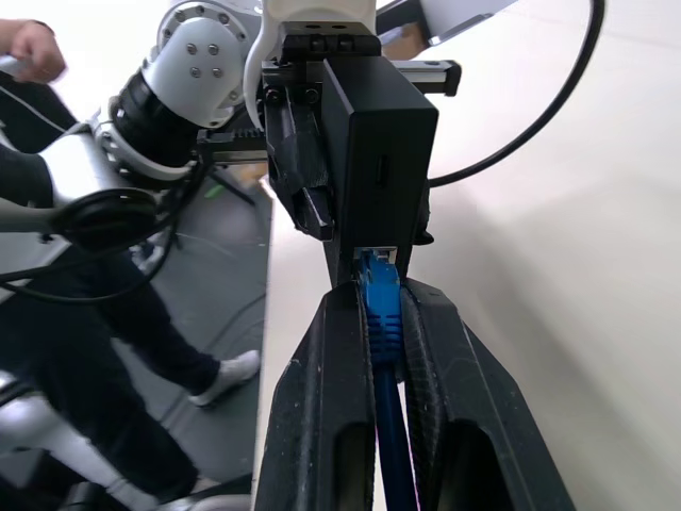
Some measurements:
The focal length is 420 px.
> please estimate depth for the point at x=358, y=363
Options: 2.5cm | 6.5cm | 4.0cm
6.5cm
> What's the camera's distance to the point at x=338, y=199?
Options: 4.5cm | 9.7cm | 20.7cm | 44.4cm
9.7cm
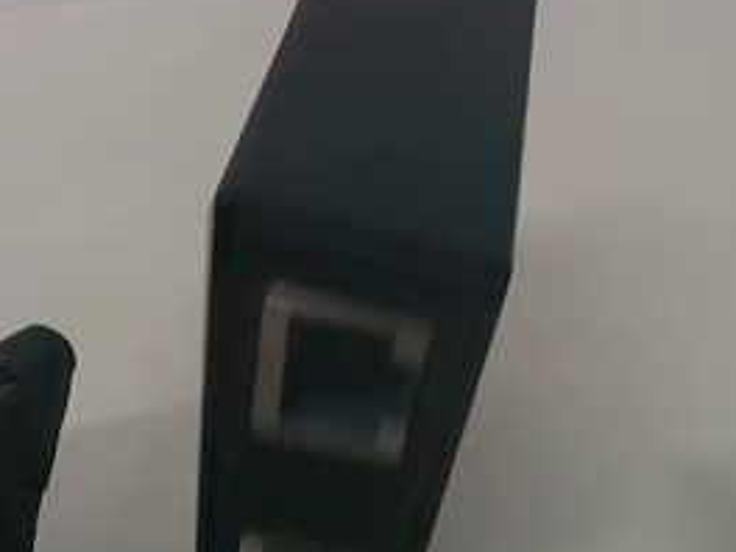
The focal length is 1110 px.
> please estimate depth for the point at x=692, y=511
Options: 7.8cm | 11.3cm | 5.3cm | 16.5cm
11.3cm
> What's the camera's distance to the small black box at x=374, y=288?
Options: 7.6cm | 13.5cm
7.6cm
